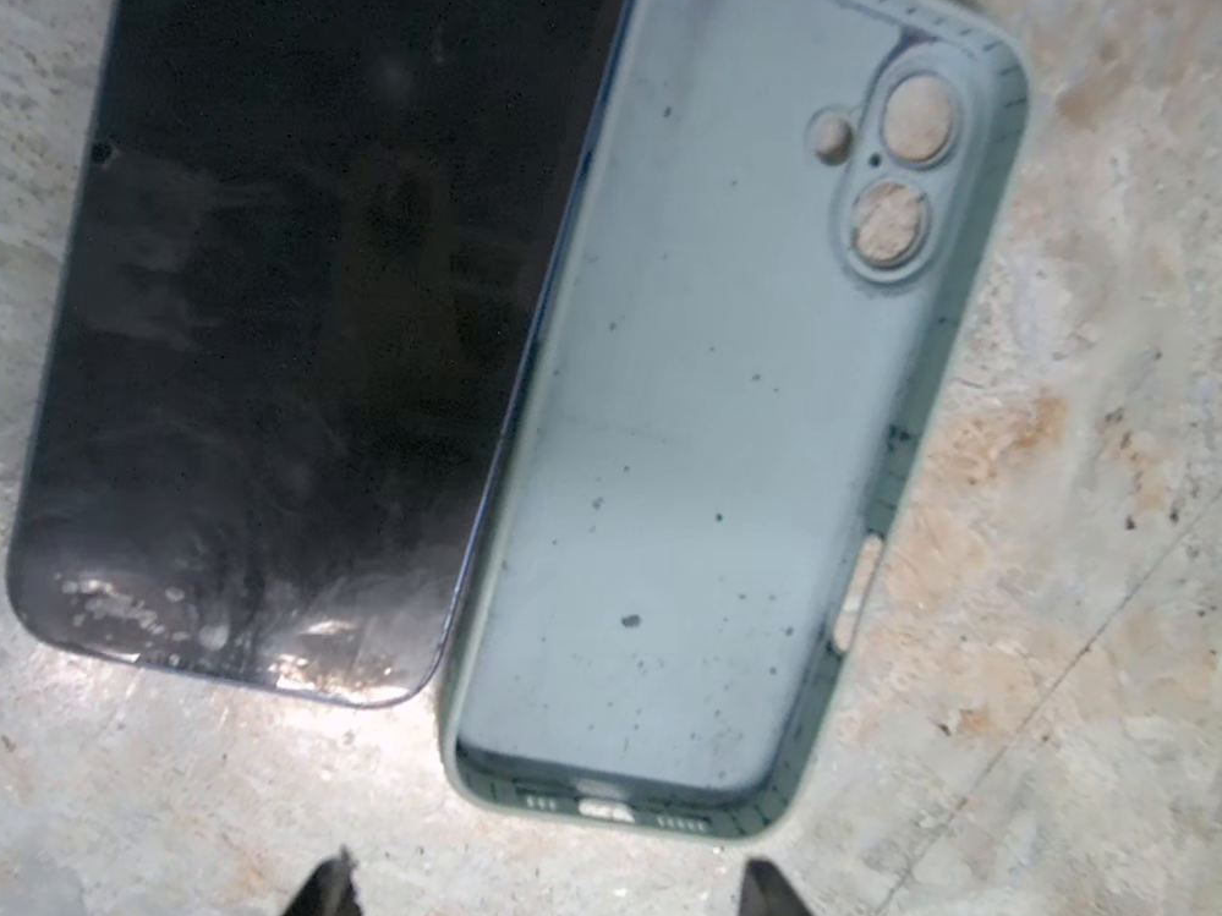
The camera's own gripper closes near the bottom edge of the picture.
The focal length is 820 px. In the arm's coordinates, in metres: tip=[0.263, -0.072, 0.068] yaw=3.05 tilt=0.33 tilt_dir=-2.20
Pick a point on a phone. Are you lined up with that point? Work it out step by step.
Phone: at (350, 220)
Where the gripper would land: (473, 656)
Error right in the image: about -0.020 m
Error up in the image: about 0.074 m
Image right, in the arm's axes = (cos(yaw), sin(yaw)) = (cos(3.05), sin(3.05)) = (-0.996, 0.091)
Image up, in the arm's axes = (-sin(yaw), cos(yaw)) = (-0.091, -0.996)
Move = error right * image right + error up * image up = -0.020 * (-0.996, 0.091) + 0.074 * (-0.091, -0.996) = (0.013, -0.076) m
Target = tip + move = (0.263, -0.072) + (0.013, -0.076) = (0.276, -0.148) m
Length of the move = sqrt(0.013^2 + (-0.076)^2) = 0.077 m
Lined up (within 0.02 m)? 0.077 >= 0.02, so no
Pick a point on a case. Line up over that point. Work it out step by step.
Case: at (705, 437)
Where the gripper would land: (473, 656)
Error right in the image: about 0.044 m
Error up in the image: about 0.037 m
Image right, in the arm's axes = (cos(yaw), sin(yaw)) = (cos(3.05), sin(3.05)) = (-0.996, 0.091)
Image up, in the arm's axes = (-sin(yaw), cos(yaw)) = (-0.091, -0.996)
Move = error right * image right + error up * image up = 0.044 * (-0.996, 0.091) + 0.037 * (-0.091, -0.996) = (-0.047, -0.033) m
Target = tip + move = (0.263, -0.072) + (-0.047, -0.033) = (0.216, -0.105) m
Length of the move = sqrt((-0.047)^2 + (-0.033)^2) = 0.057 m
Lined up already (within 0.02 m)? 0.057 >= 0.02, so no
